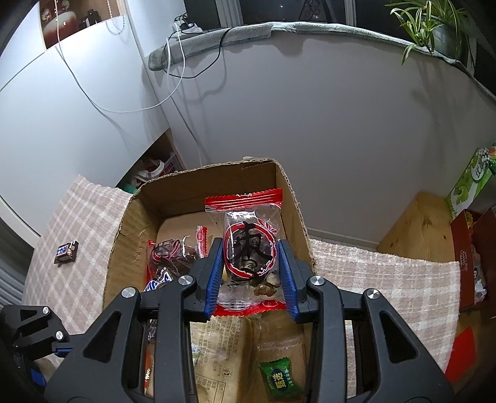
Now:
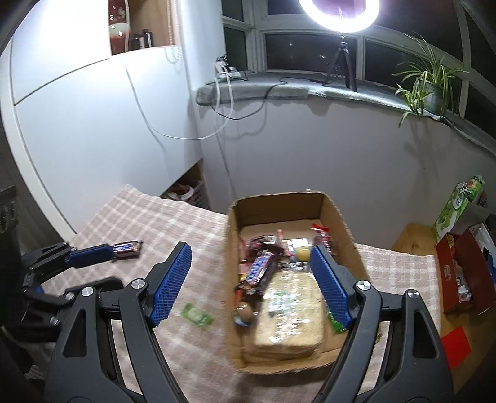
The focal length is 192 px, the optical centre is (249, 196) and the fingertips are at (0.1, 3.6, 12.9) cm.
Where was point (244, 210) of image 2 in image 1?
[158, 196]
